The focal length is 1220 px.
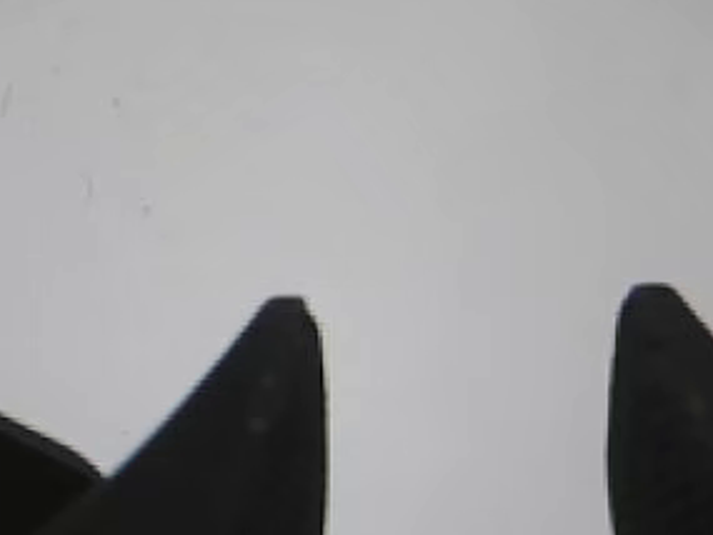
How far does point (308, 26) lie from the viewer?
0.454 metres

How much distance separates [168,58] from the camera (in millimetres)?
446

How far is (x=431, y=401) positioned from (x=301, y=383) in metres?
0.268

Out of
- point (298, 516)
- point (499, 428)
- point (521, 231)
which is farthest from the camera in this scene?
point (521, 231)

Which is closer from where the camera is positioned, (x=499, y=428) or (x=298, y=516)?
(x=298, y=516)

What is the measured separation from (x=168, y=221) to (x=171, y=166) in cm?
2.2

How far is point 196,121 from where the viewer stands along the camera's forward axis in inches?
16.98

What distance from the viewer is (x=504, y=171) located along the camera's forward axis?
41.4cm

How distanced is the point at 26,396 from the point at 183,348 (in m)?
0.046

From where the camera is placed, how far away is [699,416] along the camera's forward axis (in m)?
0.092

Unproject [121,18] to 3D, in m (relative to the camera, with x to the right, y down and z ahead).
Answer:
(-0.086, -0.092, 0.458)

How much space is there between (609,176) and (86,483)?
19.0cm

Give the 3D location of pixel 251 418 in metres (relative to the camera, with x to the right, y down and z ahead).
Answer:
(-0.008, 0.011, 0.096)

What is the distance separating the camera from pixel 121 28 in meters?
0.456

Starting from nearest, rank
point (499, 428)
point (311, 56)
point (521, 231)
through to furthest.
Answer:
point (499, 428), point (521, 231), point (311, 56)

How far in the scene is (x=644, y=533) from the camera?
4.22 inches

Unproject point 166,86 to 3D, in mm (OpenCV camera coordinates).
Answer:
(-67, -64, 440)

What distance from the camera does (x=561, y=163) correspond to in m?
0.416

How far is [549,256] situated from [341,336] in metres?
0.072

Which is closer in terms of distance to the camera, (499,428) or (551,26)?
(499,428)

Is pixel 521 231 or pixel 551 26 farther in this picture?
pixel 551 26

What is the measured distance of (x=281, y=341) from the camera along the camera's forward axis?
4.25 inches

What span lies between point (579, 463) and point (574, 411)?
1.6 cm
